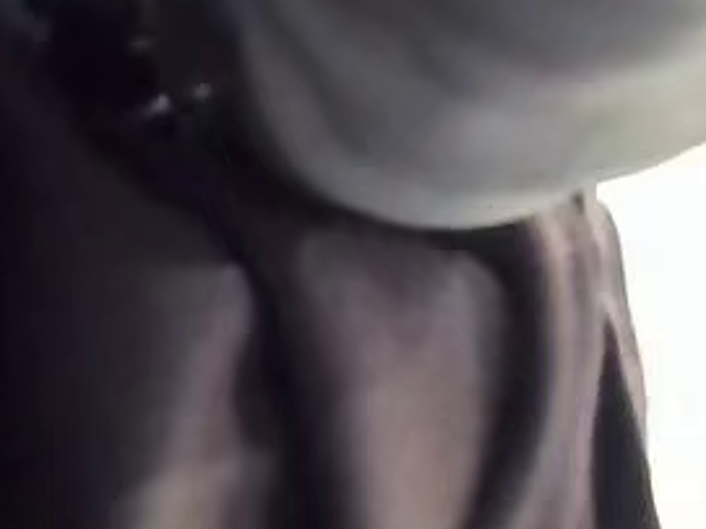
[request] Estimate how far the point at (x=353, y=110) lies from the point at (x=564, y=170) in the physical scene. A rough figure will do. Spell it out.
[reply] two centimetres
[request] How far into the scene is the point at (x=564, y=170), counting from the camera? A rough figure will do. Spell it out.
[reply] seven centimetres
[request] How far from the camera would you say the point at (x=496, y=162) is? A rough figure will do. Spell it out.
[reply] seven centimetres
